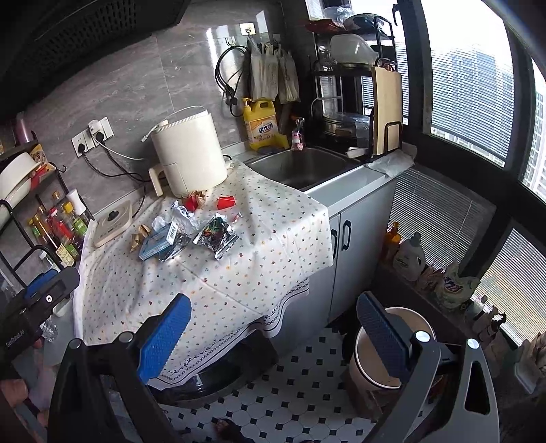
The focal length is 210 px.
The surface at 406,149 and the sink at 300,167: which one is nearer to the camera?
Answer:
The surface at 406,149
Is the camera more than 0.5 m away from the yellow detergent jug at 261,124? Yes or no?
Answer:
Yes
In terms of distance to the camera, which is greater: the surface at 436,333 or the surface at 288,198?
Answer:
The surface at 436,333
